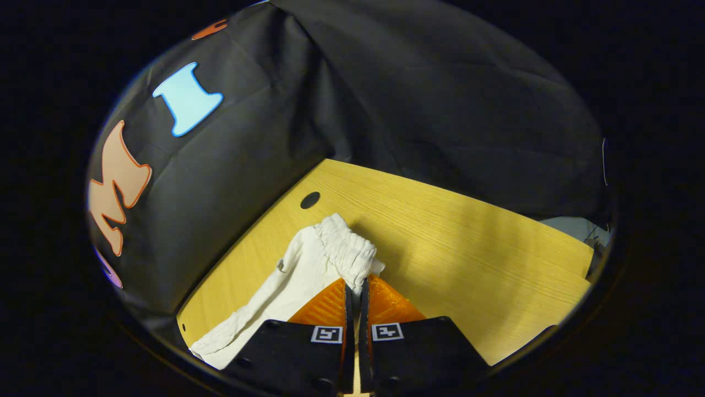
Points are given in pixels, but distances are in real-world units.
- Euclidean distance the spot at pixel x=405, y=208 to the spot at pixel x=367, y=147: 46.0 cm.
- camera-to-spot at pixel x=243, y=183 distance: 43.7 cm.
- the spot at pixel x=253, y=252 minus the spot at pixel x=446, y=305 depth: 24.4 cm.
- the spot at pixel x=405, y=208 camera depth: 29.9 cm.
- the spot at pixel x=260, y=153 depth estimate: 43.5 cm.
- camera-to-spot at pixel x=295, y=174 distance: 55.2 cm.
